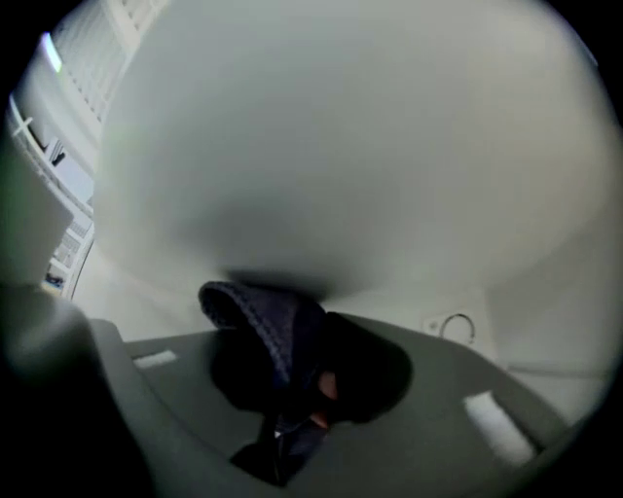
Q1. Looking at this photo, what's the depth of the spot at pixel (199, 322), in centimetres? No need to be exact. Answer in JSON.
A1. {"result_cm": 14}

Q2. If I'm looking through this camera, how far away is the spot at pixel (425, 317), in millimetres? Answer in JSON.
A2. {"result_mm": 124}

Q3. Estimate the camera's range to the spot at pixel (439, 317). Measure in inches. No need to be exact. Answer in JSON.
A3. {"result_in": 5}

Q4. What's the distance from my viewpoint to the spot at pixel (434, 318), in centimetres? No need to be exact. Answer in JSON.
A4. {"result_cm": 12}

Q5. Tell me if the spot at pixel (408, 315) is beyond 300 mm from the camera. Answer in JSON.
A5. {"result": false}

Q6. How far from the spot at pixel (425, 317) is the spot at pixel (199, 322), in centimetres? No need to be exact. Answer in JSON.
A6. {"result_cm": 26}

